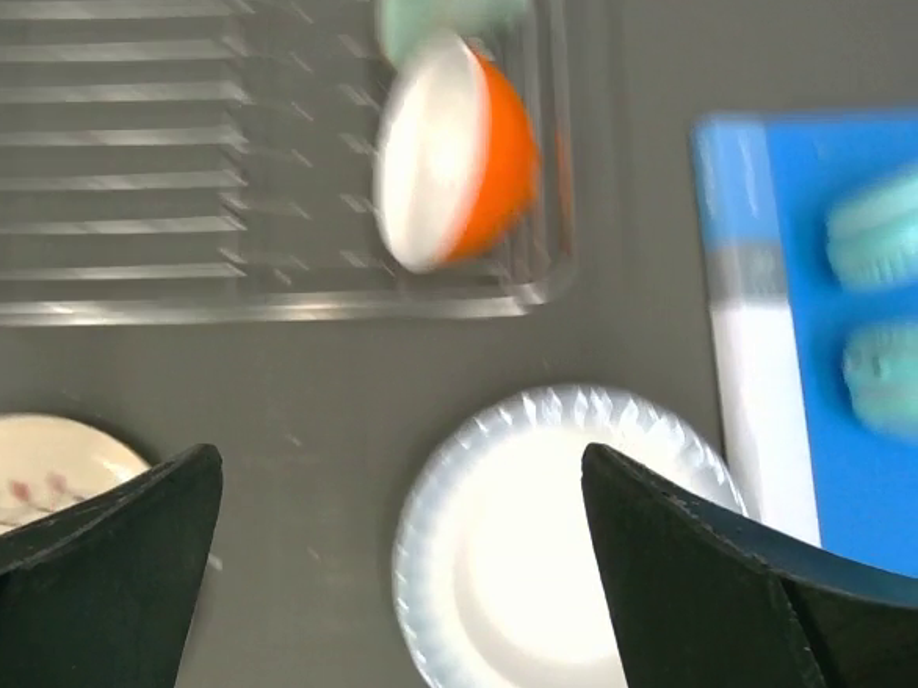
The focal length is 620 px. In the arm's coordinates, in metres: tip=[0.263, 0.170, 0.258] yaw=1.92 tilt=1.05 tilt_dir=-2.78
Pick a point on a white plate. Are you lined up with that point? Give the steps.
White plate: at (502, 610)
Spot straight below the gripper: (408, 474)
Offset right in the image ≈ 0.057 m
Offset up in the image ≈ -0.080 m
Image right, in the arm's axes = (cos(yaw), sin(yaw)) = (cos(1.92), sin(1.92)) = (-0.342, 0.940)
Image up, in the arm's axes = (-sin(yaw), cos(yaw)) = (-0.940, -0.342)
Move = offset right × image right + offset up × image up = 0.057 × (-0.342, 0.940) + (-0.080) × (-0.940, -0.342) = (0.056, 0.081) m
Target = tip + move = (0.263, 0.170) + (0.056, 0.081) = (0.319, 0.251) m
Length of the move = √(0.056² + 0.081²) = 0.098 m
Lined up (within 0.02 m)? 0.098 ≥ 0.02, so no
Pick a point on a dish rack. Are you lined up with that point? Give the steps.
Dish rack: at (143, 157)
Spot straight below the gripper: (408, 474)
Offset right in the image ≈ -0.184 m
Offset up in the image ≈ 0.212 m
Image right, in the arm's axes = (cos(yaw), sin(yaw)) = (cos(1.92), sin(1.92)) = (-0.342, 0.940)
Image up, in the arm's axes = (-sin(yaw), cos(yaw)) = (-0.940, -0.342)
Move = offset right × image right + offset up × image up = -0.184 × (-0.342, 0.940) + 0.212 × (-0.940, -0.342) = (-0.136, -0.245) m
Target = tip + move = (0.263, 0.170) + (-0.136, -0.245) = (0.127, -0.075) m
Length of the move = √((-0.136)² + (-0.245)²) = 0.280 m
Lined up (within 0.02 m)? 0.280 ≥ 0.02, so no
